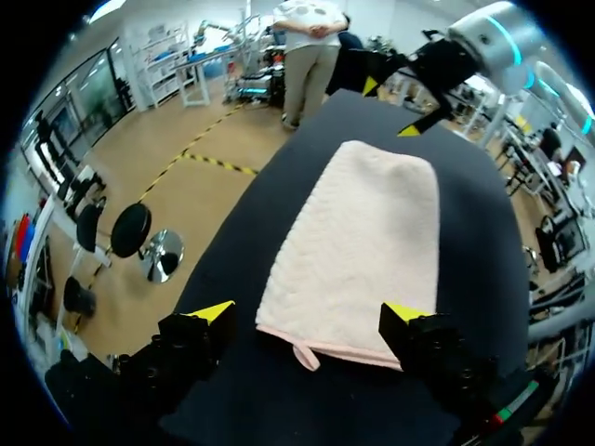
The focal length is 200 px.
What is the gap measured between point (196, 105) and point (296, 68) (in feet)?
6.02

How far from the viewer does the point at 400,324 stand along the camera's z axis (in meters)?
0.08

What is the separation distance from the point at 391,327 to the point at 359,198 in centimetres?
24.2

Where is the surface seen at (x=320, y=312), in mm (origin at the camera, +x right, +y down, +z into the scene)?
(17, 92, 207)

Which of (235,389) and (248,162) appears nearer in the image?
(235,389)

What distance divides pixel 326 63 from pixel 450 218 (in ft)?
4.36

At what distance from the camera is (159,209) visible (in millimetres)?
1166

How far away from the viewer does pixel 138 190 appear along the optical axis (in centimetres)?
125.3

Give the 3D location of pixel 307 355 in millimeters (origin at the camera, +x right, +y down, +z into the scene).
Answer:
(2, 129, 174)

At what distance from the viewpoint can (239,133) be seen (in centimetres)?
161.4

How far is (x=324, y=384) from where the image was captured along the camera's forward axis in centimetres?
17.5

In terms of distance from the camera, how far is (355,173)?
1.074ft

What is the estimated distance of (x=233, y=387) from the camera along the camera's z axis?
161 millimetres

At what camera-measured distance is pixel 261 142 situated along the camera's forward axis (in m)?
1.54

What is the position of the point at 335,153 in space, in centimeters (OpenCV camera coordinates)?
(5.8, -14.8, 35.9)

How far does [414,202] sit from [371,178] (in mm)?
88

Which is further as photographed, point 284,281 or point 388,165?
point 388,165

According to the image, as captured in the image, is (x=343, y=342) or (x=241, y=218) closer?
(x=343, y=342)

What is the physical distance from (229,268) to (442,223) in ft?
1.17

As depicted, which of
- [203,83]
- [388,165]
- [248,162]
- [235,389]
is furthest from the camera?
[203,83]

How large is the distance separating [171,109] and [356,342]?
3.42 metres

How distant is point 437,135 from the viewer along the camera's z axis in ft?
1.52

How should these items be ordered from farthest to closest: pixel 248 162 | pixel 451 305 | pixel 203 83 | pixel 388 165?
pixel 203 83 > pixel 248 162 > pixel 388 165 > pixel 451 305
